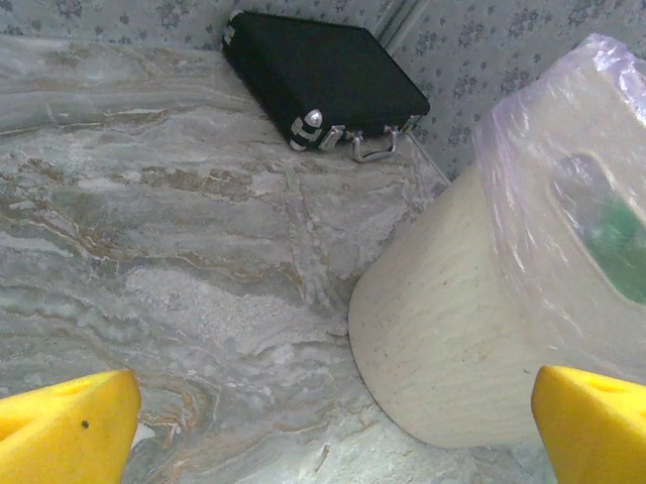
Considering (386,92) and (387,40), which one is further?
(387,40)

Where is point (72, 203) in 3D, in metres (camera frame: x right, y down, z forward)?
(-0.221, -0.034, 0.339)

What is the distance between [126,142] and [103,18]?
0.185m

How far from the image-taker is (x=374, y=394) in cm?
37.3

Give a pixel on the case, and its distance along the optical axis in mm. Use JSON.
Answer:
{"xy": [323, 76], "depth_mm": 541}

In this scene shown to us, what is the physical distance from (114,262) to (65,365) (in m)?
0.089

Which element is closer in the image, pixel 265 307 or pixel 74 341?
pixel 74 341

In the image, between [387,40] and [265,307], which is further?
[387,40]

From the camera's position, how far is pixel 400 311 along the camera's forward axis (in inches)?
13.08

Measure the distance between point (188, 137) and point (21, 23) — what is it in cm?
20.7

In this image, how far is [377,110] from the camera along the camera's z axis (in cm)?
56.8

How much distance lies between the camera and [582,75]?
0.699ft

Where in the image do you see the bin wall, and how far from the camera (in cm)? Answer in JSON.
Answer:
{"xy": [444, 334], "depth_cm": 29.2}

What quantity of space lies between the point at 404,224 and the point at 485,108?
30.8 centimetres

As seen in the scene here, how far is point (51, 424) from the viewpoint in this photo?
0.067 m

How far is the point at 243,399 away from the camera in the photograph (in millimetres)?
323

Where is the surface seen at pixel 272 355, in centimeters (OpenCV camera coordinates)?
(-5.0, 10.2, 35.6)

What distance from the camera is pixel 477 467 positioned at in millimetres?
402

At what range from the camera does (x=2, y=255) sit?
29.1cm
